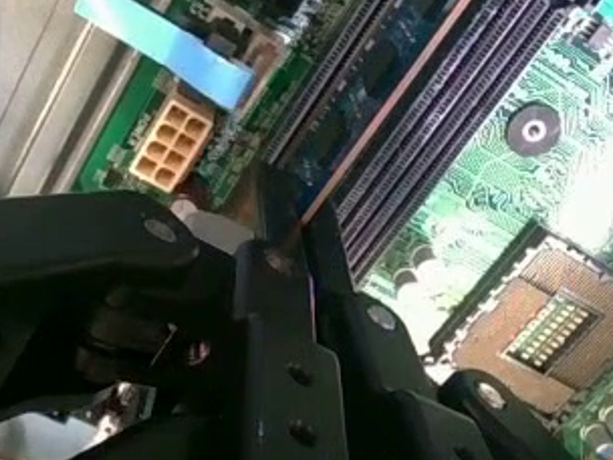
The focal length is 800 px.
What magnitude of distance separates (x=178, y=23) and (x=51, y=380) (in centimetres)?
8.5

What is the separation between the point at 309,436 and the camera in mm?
84

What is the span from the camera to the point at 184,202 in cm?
17.0

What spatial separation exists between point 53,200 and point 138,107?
0.069 metres

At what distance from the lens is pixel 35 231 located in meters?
0.095

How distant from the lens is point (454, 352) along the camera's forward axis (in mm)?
201

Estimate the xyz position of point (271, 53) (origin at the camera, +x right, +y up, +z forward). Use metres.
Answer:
(-0.007, 0.034, 0.156)

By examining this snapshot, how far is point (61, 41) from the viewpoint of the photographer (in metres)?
0.173

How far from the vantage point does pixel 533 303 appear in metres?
0.196

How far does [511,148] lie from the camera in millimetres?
179

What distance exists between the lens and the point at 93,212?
0.106 m

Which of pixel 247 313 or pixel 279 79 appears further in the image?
pixel 279 79

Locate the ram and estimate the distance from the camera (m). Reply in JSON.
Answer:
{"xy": [414, 23], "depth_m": 0.160}

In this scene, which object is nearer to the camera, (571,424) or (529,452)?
(529,452)

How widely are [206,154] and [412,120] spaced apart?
4.4 cm

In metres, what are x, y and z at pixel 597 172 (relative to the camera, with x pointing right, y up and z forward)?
(0.065, 0.013, 0.183)

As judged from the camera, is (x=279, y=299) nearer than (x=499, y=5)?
Yes

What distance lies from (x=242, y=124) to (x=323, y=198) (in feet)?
0.079
